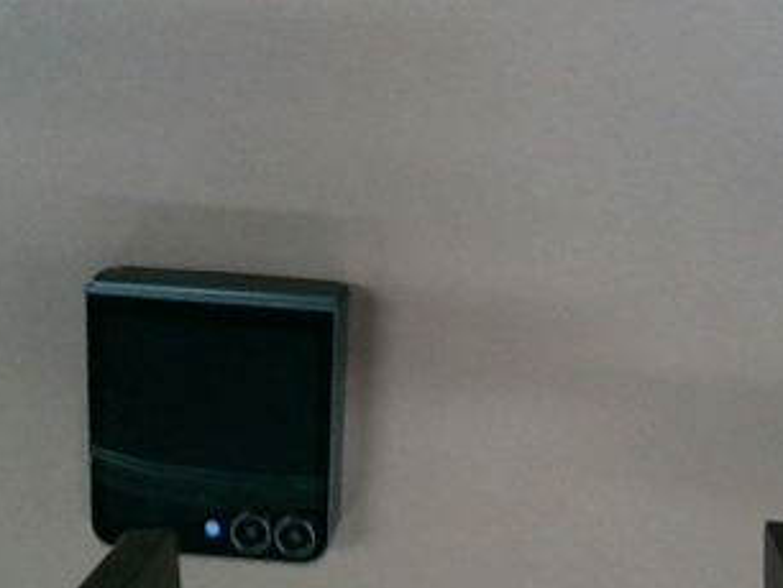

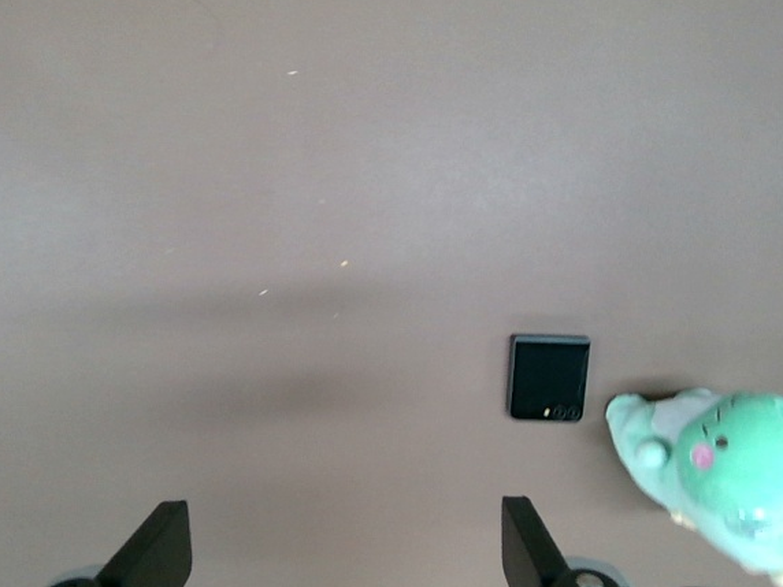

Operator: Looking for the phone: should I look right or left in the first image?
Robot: left
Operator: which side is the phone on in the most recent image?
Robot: right
